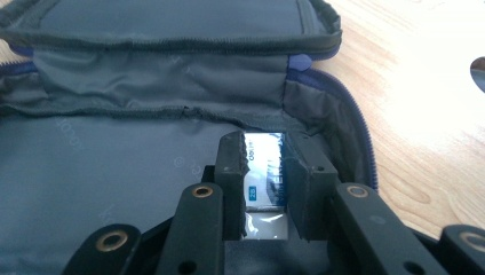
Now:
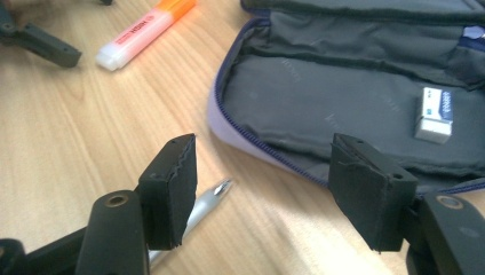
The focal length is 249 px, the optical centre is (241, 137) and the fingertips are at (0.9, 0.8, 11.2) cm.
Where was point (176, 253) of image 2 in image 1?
out of view
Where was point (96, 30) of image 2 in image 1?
out of view
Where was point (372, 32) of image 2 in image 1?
[182, 68]
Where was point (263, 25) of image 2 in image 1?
[24, 72]
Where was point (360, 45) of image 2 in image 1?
[172, 86]
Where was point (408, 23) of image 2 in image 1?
[222, 54]
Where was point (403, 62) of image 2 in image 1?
[230, 103]
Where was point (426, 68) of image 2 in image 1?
[258, 109]
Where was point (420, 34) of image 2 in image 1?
[241, 68]
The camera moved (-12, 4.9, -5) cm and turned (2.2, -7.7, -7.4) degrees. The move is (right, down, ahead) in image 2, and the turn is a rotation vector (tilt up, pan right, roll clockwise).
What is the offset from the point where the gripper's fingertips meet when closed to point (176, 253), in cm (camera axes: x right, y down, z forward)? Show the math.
Match in image 1: out of view, so can't triangulate
Depth by eye ≈ 14.8 cm
Right of the camera = (x − centre x) × depth / focal length = (176 − 241) × 14.8 / 249 = -3.9 cm
Down from the camera = (y − centre y) × depth / focal length = (253 − 137) × 14.8 / 249 = 6.9 cm
Offset = (right, down, depth) − fingertips = (-3.9, 6.9, 14.8) − (0.9, 0.8, 11.2) = (-4.8, 6.1, 3.6) cm
Is that point where the fingertips would close? no
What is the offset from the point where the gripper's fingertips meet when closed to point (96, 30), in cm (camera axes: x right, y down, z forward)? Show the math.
Match in image 1: out of view, so can't triangulate
Depth by eye ≈ 25.0 cm
Right of the camera ≈ -14.7 cm
Down from the camera ≈ -10.9 cm
Offset = (right, down, depth) − fingertips = (-14.7, -10.9, 25.0) − (0.9, 0.8, 11.2) = (-15.6, -11.7, 13.8) cm
Is that point where the fingertips would close? no
